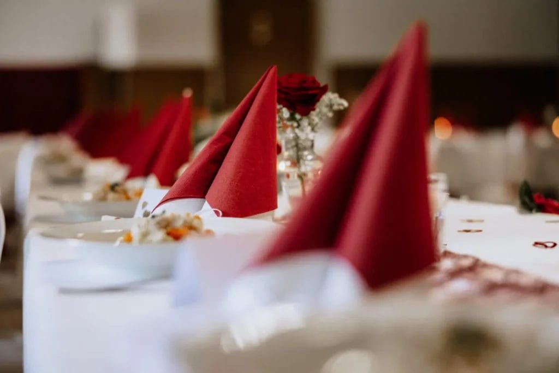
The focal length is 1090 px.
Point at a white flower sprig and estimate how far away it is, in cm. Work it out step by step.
Pixel: (313, 116)
Endpoints: (278, 127), (346, 101)
Span in pixels = √((346 − 278)² + (127 − 101)²) = 73 px
Actual span ≈ 9.0 cm
Distance from the camera = focal length × actual span / span in pixels = 1090 × 9.0 / 73 = 134.4 cm
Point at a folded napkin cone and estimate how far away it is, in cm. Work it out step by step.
Pixel: (236, 160)
Endpoints: (184, 211), (277, 68)
Span in pixels = √((277 − 184)² + (211 − 68)²) = 171 px
Actual span ≈ 18.6 cm
Distance from the camera = focal length × actual span / span in pixels = 1090 × 18.6 / 171 = 118.6 cm
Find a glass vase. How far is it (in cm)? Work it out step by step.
Pixel: (297, 166)
Endpoints: (294, 130), (297, 205)
Span in pixels = √((297 − 294)² + (205 − 130)²) = 75 px
Actual span ≈ 9.0 cm
Distance from the camera = focal length × actual span / span in pixels = 1090 × 9.0 / 75 = 130.8 cm
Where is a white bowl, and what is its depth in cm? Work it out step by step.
Pixel: (138, 254)
Endpoints: (42, 236), (275, 226)
Span in pixels = √((275 − 42)² + (236 − 226)²) = 233 px
Actual span ≈ 21.4 cm
Distance from the camera = focal length × actual span / span in pixels = 1090 × 21.4 / 233 = 100.1 cm
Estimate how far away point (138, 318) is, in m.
0.885
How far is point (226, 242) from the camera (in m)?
0.855
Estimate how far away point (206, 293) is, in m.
0.836
